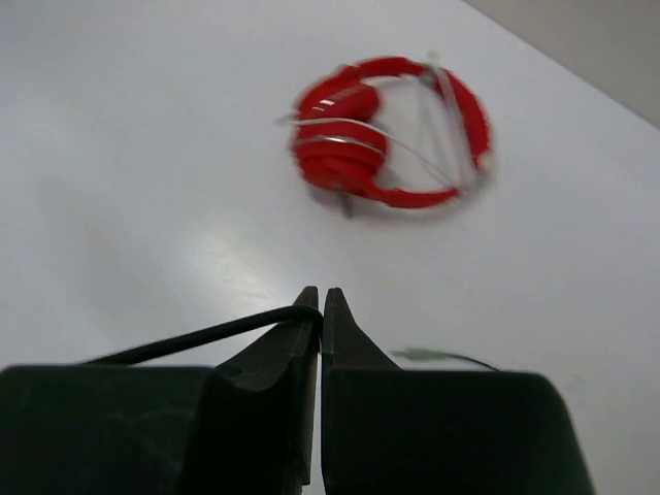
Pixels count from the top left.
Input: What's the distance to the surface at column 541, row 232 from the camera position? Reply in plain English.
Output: It's roughly 39.6 centimetres from the lens.
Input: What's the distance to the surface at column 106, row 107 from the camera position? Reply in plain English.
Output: It's roughly 45.6 centimetres from the lens.
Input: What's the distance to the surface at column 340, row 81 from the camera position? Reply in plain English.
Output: It's roughly 37.2 centimetres from the lens.
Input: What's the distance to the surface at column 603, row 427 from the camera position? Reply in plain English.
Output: It's roughly 33.3 centimetres from the lens.
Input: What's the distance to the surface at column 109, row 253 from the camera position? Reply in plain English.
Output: It's roughly 39.3 centimetres from the lens.
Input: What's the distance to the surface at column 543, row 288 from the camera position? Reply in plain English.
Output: It's roughly 37.6 centimetres from the lens.
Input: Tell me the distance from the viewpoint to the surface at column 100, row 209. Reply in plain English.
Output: Roughly 41.1 centimetres.
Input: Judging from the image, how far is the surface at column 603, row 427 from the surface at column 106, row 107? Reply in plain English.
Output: Close to 58.8 centimetres.
